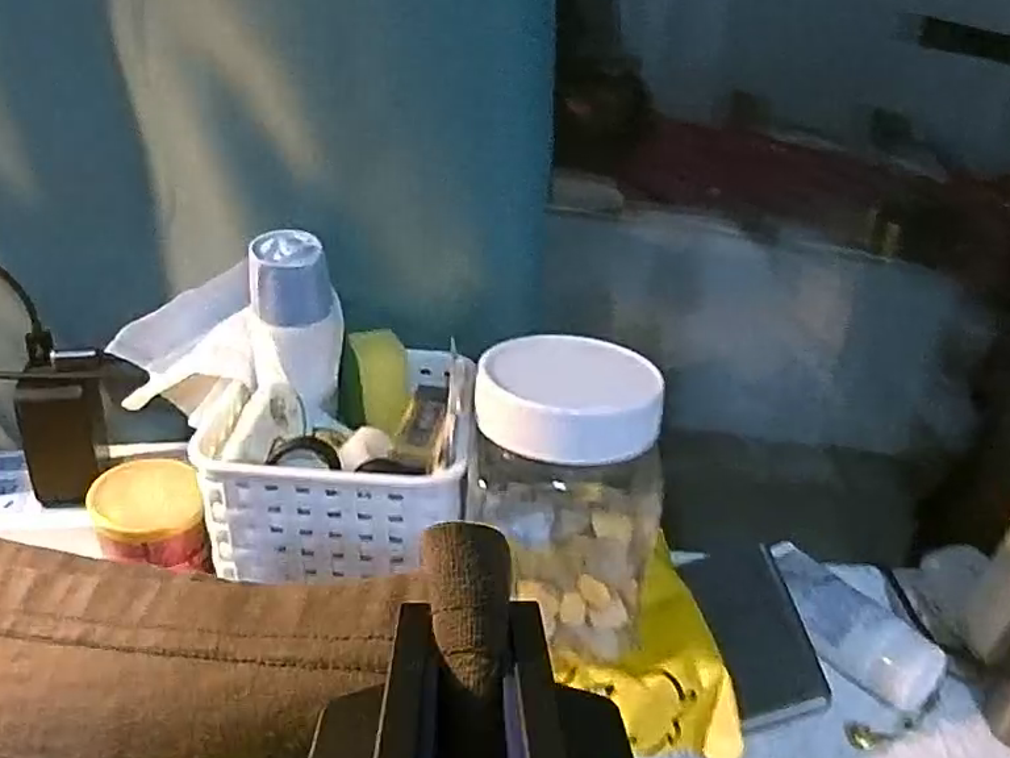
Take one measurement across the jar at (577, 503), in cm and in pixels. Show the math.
Physical size ≈ 6.6 cm
Endpoints: (468, 498), (662, 508)
Size in the image = √((662 - 468)² + (508 - 498)²) = 194 px
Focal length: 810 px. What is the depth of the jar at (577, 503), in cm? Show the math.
Distance from the camera = focal length × physical size / size in the image = 810 × 6.6 / 194 = 27.6 cm
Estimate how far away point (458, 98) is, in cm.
26.3
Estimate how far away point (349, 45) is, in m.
0.258
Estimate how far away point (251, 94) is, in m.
0.277
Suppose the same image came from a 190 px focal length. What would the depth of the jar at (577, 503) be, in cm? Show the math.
Distance from the camera = focal length × physical size / size in the image = 190 × 6.6 / 194 = 6.5 cm
